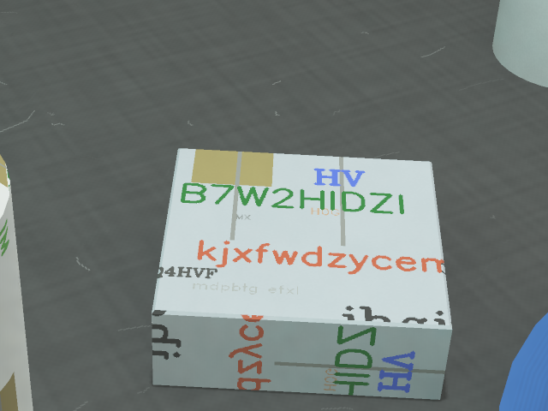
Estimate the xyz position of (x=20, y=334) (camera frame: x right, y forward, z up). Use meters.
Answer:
(-0.052, 0.258, -0.026)

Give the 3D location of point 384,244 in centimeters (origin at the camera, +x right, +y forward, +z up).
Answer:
(3.2, 36.9, -1.1)

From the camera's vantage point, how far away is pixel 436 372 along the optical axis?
352 millimetres

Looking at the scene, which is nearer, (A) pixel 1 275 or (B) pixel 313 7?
(A) pixel 1 275

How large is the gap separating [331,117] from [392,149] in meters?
0.029

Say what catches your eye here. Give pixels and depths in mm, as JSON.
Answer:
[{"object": "box", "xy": [301, 276], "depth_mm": 355}]

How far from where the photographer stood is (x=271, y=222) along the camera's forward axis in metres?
0.375

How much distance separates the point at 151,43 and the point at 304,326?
0.676 ft

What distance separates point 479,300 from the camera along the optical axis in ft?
1.294

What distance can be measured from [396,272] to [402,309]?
0.016 meters

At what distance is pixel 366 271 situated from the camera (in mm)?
358

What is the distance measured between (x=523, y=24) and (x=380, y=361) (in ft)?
0.642

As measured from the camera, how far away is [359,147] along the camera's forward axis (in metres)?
0.460

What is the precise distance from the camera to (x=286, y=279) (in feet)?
1.162

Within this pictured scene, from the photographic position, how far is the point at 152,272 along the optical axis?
0.398 metres

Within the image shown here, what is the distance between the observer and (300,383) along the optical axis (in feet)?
1.166

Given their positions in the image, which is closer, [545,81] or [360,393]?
[360,393]

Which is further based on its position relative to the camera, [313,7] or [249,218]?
[313,7]
